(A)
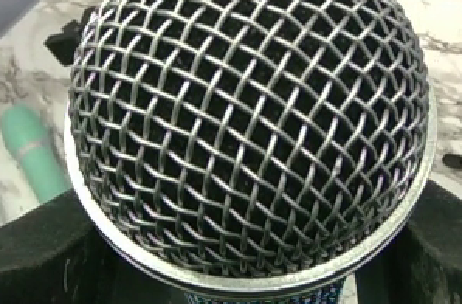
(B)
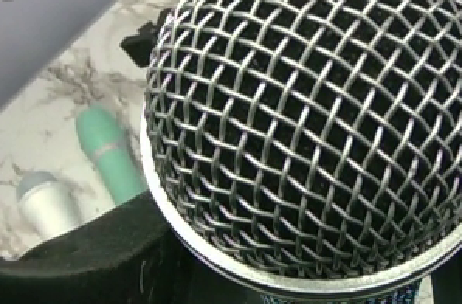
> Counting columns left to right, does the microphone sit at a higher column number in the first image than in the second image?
no
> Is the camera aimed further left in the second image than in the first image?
yes
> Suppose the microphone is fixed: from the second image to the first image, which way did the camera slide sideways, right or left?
right
